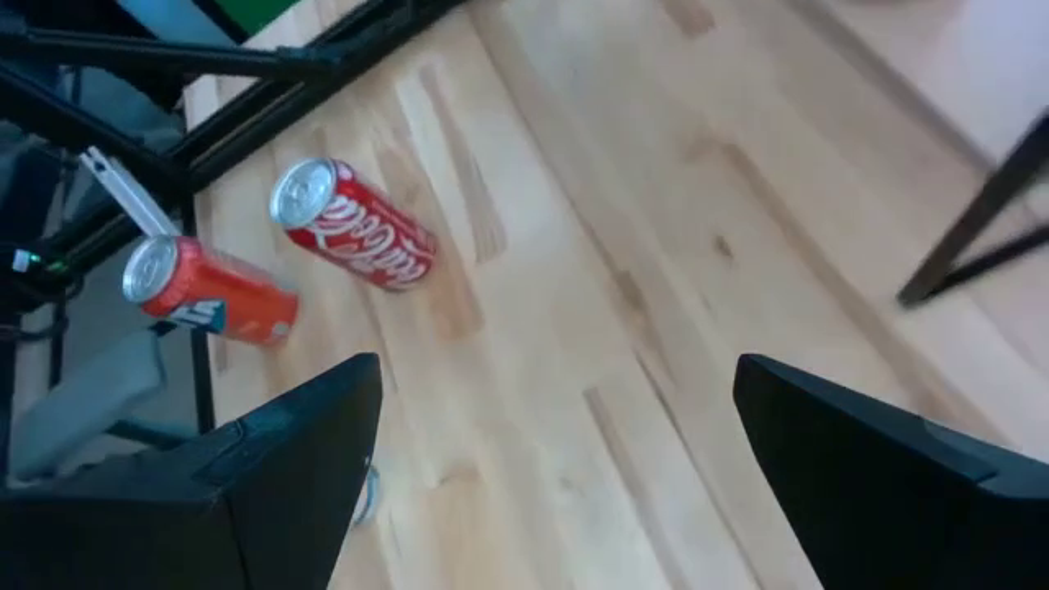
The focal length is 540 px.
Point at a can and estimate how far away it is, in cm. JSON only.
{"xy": [336, 218], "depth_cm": 34.4}
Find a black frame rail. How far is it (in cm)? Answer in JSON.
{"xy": [941, 272], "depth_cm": 25.1}
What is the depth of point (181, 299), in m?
0.39
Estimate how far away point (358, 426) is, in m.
0.09
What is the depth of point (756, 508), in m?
0.30
